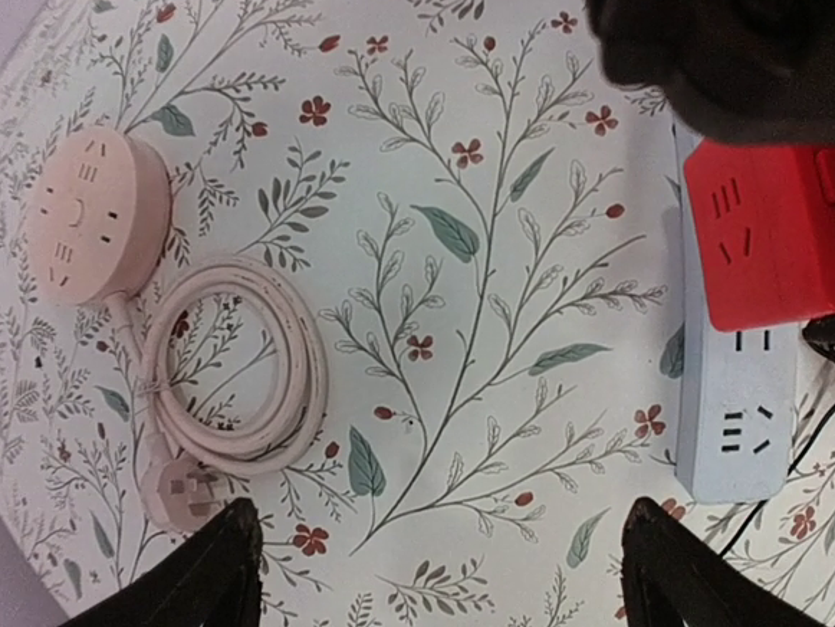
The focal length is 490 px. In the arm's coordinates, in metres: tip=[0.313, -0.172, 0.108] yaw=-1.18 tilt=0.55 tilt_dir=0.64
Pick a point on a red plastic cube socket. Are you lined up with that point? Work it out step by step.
Red plastic cube socket: pixel (801, 225)
Spot straight below the gripper: (480, 428)
Gap right in the picture ≈ 0.079 m
Gap up in the picture ≈ 0.065 m
Picture right, in the arm's axes = (cos(yaw), sin(yaw)) = (cos(-1.18), sin(-1.18)) = (0.381, -0.925)
Picture up, in the arm's axes = (-sin(yaw), cos(yaw)) = (0.925, 0.381)
Move = gap right × picture right + gap up × picture up = 0.079 × (0.381, -0.925) + 0.065 × (0.925, 0.381) = (0.090, -0.048) m
New position = tip + move = (0.313, -0.172) + (0.090, -0.048) = (0.403, -0.220) m
Distance to move = √(0.090² + (-0.048)²) = 0.102 m
Lined up (within 0.02 m)? 0.102 ≥ 0.02, so no
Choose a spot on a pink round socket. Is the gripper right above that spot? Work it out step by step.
Pink round socket: pixel (98, 213)
Spot straight below the gripper: (480, 428)
Gap right in the picture ≈ -0.193 m
Gap up in the picture ≈ 0.097 m
Picture right, in the arm's axes = (cos(yaw), sin(yaw)) = (cos(-1.18), sin(-1.18)) = (0.381, -0.925)
Picture up, in the arm's axes = (-sin(yaw), cos(yaw)) = (0.925, 0.381)
Move = gap right × picture right + gap up × picture up = -0.193 × (0.381, -0.925) + 0.097 × (0.925, 0.381) = (0.016, 0.215) m
New position = tip + move = (0.313, -0.172) + (0.016, 0.215) = (0.329, 0.043) m
Distance to move = √(0.016² + 0.215²) = 0.216 m
Lined up (within 0.02 m)? 0.216 ≥ 0.02, so no
